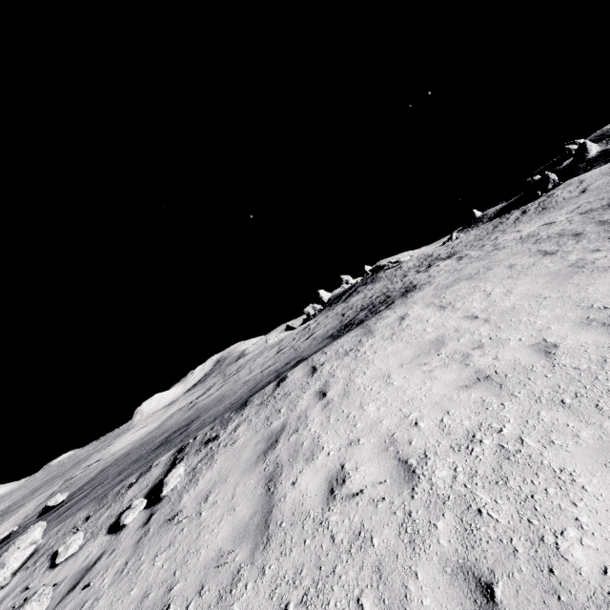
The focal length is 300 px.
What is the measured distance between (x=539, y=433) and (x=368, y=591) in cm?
266

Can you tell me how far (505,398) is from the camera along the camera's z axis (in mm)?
4488

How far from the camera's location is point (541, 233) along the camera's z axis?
13.9m

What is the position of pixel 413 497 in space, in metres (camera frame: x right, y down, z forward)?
(1.29, 2.28, 3.63)

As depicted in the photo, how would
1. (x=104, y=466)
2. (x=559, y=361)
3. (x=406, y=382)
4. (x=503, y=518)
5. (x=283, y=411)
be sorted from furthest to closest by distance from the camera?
(x=104, y=466)
(x=283, y=411)
(x=406, y=382)
(x=559, y=361)
(x=503, y=518)

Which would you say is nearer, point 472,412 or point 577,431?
point 577,431

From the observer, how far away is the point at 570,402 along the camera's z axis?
3910 mm

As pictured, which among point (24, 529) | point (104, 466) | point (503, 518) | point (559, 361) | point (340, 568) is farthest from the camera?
point (104, 466)

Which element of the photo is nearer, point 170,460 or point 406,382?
point 406,382

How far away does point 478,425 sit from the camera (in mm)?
4211

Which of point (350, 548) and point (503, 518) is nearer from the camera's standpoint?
point (503, 518)

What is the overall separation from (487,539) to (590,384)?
8.59ft

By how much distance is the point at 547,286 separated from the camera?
23.8 feet

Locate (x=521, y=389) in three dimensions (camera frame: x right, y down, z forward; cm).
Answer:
(321, 125, 452)

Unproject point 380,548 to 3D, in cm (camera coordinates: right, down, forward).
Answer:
(82, 263, 329)

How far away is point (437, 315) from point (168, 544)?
7.72 metres

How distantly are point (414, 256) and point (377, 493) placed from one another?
115 ft

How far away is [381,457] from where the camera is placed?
173 inches

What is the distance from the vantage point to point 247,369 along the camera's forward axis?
23562mm

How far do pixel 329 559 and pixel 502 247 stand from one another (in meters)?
15.9

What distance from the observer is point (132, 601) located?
14.2 ft

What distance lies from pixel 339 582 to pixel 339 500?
3.08 feet

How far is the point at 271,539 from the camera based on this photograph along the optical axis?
406 centimetres
